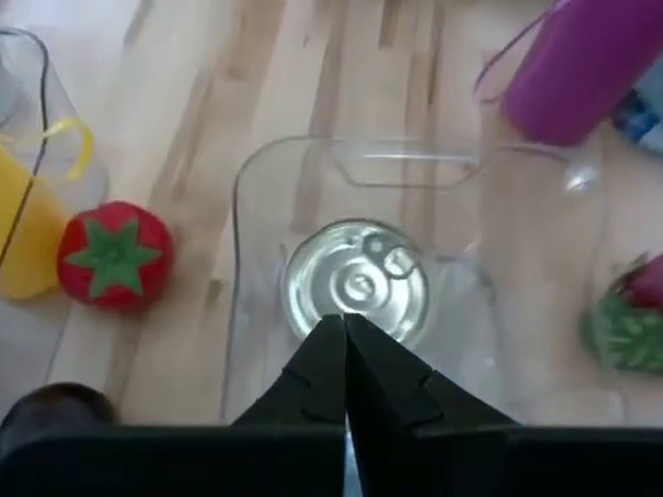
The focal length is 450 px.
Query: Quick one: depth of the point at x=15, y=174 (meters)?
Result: 0.214
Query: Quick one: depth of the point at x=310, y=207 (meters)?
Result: 0.319
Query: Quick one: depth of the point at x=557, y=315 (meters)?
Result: 0.296
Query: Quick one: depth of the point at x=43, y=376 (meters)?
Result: 0.260
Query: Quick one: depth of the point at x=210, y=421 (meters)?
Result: 0.257
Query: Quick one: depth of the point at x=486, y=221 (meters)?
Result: 0.322
